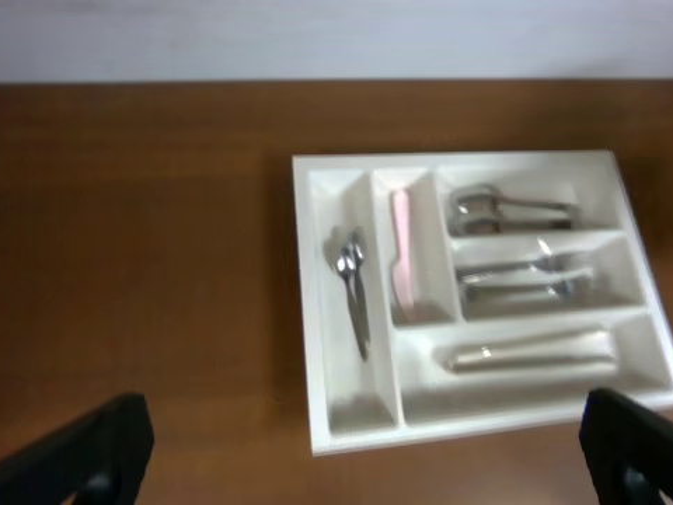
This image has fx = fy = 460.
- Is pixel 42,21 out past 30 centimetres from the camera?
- Yes
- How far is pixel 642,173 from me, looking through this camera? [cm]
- About 65.0 centimetres
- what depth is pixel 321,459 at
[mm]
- About 492 millimetres
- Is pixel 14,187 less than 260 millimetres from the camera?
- No
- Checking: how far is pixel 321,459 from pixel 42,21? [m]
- About 0.583 metres
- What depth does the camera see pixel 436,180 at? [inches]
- About 22.4 inches
